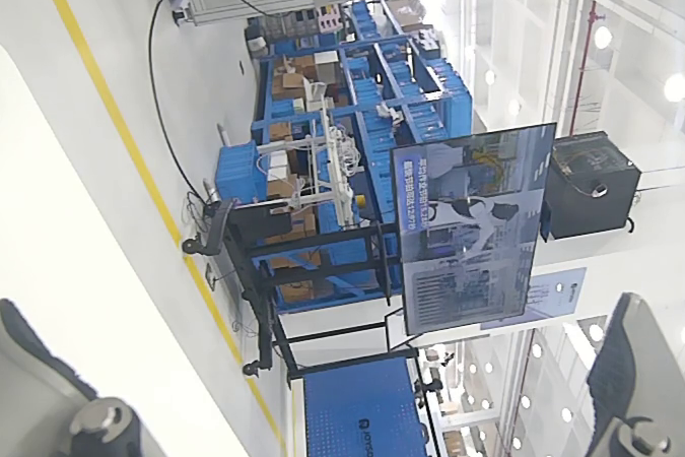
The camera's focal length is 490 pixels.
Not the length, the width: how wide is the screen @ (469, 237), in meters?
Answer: 0.859 meters.
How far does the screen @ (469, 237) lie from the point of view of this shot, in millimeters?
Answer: 2852 millimeters.
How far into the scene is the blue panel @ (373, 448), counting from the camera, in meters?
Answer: 3.738 meters.
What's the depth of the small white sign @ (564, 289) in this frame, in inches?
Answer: 155.7 inches.
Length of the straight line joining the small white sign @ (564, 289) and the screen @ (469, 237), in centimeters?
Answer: 150.7 centimeters.
